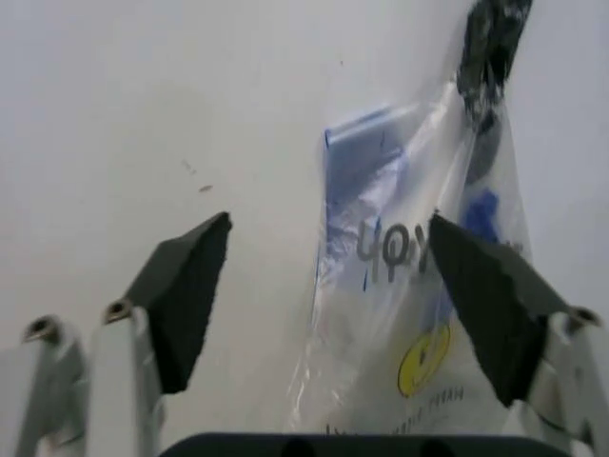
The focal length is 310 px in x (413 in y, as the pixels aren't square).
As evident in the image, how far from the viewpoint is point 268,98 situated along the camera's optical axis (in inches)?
10.48

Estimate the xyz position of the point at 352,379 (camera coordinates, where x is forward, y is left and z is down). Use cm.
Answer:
(26.8, -4.4, 9.8)

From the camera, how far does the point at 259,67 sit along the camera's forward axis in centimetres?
25.8

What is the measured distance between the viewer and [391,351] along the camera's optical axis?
0.266m

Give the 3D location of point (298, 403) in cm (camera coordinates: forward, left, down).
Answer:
(28.9, 0.3, 12.2)

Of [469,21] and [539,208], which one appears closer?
[469,21]

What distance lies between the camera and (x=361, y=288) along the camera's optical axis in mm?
284

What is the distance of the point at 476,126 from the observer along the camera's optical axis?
25.8cm

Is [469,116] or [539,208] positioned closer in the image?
[469,116]

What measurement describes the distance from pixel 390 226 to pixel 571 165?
0.758 feet

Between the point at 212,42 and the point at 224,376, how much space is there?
0.806ft

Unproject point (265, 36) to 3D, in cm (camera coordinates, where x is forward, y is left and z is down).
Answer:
(25.3, 3.0, -12.0)

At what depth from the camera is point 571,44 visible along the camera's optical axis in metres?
0.301

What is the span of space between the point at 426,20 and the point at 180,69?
215mm

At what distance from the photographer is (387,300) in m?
0.267

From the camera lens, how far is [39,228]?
10.28 inches

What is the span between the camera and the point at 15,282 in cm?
26.9

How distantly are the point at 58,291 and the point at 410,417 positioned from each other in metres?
0.340

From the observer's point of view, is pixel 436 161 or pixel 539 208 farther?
pixel 539 208

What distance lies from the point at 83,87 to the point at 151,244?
0.108m

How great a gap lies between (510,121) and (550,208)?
0.334 ft
